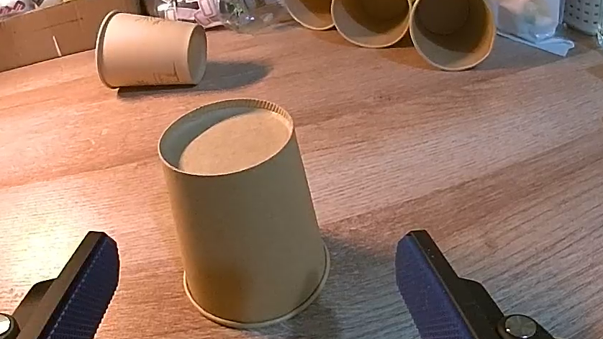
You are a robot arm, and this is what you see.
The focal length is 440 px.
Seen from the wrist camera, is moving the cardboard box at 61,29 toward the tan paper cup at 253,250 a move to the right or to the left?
right

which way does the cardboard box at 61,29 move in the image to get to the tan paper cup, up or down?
down

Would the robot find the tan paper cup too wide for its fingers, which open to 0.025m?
Yes

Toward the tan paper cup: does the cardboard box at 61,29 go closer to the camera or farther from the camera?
closer

